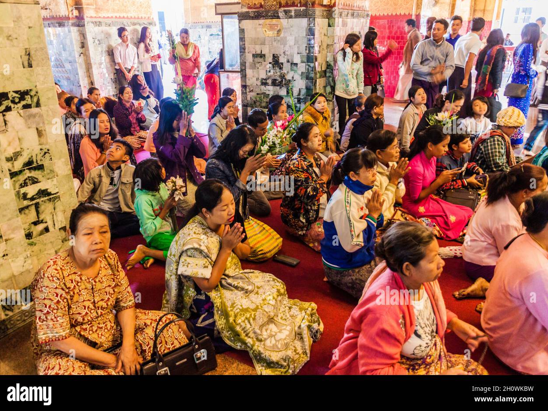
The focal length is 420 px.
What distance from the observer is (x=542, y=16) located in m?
9.07

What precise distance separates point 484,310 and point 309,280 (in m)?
1.42

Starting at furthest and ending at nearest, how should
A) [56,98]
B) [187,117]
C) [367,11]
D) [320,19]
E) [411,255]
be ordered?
[367,11]
[320,19]
[187,117]
[56,98]
[411,255]

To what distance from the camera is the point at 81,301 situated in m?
2.20

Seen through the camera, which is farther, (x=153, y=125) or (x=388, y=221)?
(x=153, y=125)

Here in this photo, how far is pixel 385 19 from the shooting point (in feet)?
35.3

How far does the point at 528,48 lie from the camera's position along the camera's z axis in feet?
22.3

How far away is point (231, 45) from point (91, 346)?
7.23 meters

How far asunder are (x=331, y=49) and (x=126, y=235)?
4.45 metres

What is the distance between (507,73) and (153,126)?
36.1 feet

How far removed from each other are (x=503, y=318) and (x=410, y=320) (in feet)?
3.04

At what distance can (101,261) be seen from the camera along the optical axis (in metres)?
2.31

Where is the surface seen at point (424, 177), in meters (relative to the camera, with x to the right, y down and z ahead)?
(1.50, -0.28, 4.22)

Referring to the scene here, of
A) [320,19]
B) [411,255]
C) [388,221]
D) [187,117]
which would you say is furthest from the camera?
[320,19]

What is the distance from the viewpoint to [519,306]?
236cm

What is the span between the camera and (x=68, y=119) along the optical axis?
5081 mm

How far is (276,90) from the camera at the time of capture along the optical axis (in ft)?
22.9

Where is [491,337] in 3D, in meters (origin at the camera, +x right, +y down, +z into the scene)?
(1.33, 0.80, 2.60)

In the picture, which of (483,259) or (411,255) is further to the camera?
(483,259)

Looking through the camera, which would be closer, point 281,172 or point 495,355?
point 495,355

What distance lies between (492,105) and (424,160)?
13.4 feet

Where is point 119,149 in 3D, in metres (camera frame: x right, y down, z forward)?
(-1.52, -0.55, 4.14)

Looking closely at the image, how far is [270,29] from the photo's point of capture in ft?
21.9
